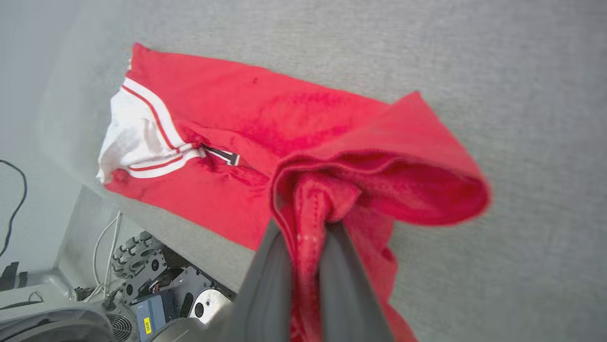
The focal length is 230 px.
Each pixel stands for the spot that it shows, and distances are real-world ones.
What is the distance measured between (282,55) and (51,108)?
53.4cm

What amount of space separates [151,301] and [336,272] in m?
0.573

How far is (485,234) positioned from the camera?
0.128 metres

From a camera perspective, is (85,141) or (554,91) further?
(85,141)

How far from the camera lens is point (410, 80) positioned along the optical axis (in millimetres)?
155

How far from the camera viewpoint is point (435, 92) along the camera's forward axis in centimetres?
14.8

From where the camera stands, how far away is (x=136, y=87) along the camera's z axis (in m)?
0.267

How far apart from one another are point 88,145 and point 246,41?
30.2cm

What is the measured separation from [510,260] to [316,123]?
14.3 centimetres

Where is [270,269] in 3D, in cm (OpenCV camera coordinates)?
(-0.9, 2.8, 6.2)

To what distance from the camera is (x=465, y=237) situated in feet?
0.433

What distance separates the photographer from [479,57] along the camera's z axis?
5.57 inches

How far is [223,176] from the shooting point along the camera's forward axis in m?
0.207

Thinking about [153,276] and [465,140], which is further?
[153,276]

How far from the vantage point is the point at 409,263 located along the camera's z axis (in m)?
0.143

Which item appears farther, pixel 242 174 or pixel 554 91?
pixel 242 174

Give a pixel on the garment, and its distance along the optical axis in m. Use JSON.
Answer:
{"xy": [284, 109], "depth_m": 0.185}

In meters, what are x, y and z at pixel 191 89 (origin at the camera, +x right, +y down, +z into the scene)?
(-0.111, -0.078, 0.233)
